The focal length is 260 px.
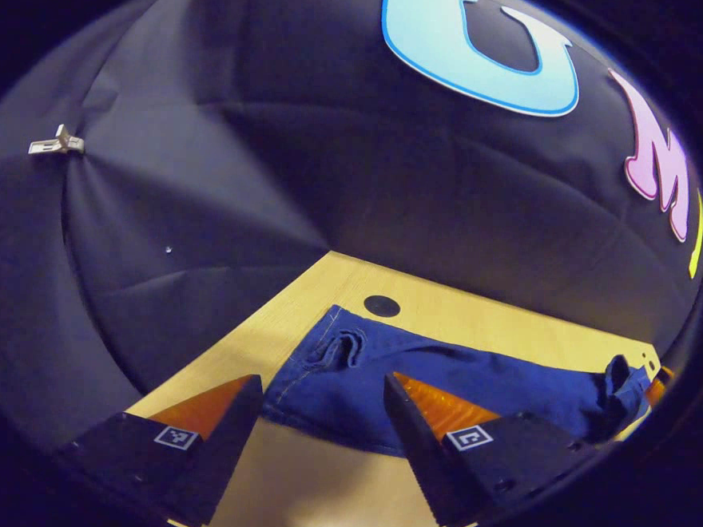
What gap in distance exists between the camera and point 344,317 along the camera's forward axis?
0.320 m

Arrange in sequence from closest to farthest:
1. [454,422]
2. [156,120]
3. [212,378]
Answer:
[454,422], [212,378], [156,120]

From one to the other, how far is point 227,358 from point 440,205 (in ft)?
1.155

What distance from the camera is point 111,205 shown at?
0.307 meters

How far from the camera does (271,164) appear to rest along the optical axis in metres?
0.368

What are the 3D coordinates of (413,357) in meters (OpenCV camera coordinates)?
(0.073, 0.122, 0.271)

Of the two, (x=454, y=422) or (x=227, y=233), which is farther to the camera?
(x=227, y=233)

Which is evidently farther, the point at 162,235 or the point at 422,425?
the point at 162,235

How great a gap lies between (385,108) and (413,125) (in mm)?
43

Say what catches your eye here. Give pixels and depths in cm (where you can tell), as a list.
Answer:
- counter (311, 481)
- jeans (454, 378): 24.8 cm

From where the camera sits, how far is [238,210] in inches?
15.97

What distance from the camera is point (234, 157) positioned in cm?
36.1

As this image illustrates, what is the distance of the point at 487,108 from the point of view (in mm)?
223

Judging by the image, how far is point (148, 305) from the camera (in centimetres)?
37.0

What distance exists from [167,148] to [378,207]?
1.286ft

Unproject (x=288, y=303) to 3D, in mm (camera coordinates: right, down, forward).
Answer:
(-84, 61, 334)

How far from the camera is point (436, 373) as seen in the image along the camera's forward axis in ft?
0.832

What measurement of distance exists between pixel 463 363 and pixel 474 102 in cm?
35.7
